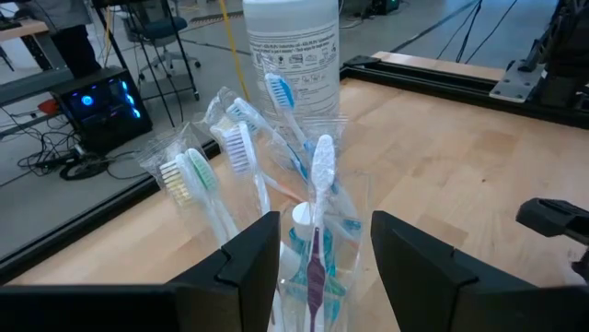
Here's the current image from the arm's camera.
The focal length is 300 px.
forward reach from the gripper tips to the toothbrush @ (324, 158) = 0.062 m
the toothbrush @ (324, 158) vert. offset from the tool axis, wrist cam = up: 0.004 m
